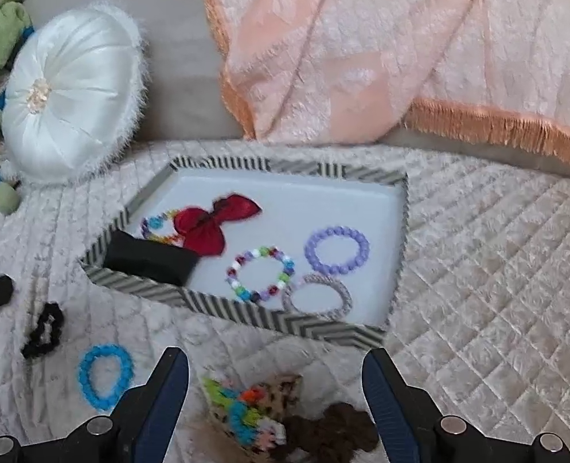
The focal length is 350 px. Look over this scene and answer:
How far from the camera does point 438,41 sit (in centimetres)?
40.7

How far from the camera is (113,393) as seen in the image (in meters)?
0.254

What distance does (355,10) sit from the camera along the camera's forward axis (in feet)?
1.483

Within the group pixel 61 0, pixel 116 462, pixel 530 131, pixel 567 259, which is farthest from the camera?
pixel 61 0

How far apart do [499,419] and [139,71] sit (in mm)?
696

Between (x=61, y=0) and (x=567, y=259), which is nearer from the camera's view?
(x=567, y=259)

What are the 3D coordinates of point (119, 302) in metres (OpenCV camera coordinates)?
(-0.176, 0.073, 0.342)

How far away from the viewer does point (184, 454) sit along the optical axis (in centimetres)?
21.5

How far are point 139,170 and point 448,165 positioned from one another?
50.7 centimetres

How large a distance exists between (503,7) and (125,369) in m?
0.644

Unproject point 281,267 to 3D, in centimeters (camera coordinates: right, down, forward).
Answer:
(-0.3, 3.6, 35.6)

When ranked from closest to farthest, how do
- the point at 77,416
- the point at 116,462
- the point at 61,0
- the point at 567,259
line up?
the point at 116,462, the point at 77,416, the point at 567,259, the point at 61,0

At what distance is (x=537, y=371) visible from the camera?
22.9 centimetres

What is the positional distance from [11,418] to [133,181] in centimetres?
41.3

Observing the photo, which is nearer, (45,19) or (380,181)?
(380,181)

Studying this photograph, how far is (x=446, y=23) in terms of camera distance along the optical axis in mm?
393

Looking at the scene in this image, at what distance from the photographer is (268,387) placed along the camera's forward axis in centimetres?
23.1

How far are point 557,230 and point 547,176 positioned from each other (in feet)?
0.511

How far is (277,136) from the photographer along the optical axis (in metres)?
0.582

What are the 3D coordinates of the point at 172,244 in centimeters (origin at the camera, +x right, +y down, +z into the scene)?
(-12.0, 1.3, 36.7)

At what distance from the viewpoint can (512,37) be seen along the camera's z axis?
0.371 m

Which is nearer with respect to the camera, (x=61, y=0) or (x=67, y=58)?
(x=67, y=58)

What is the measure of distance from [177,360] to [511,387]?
266mm
